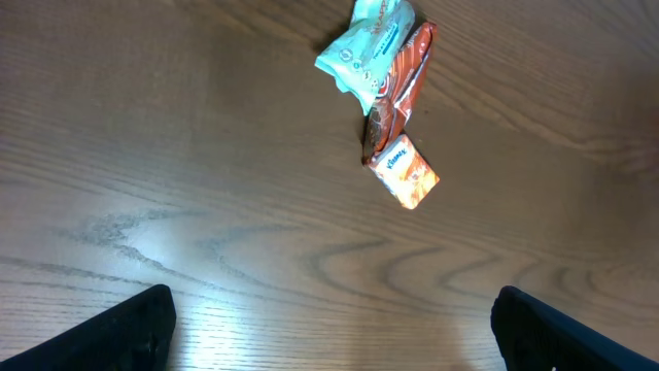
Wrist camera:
Please determine how far apart the red wrapper seen at [404, 81] and the pale green wrapper seen at [355, 60] are. In mm, please. Just the number.
=> 63
The red wrapper seen at [404, 81] — how wide is it in reality? In mm, please. Just the number.
=> 39
In the real world, how long is the red wrapper seen at [404, 81]? In mm, please. Just the number.
=> 162
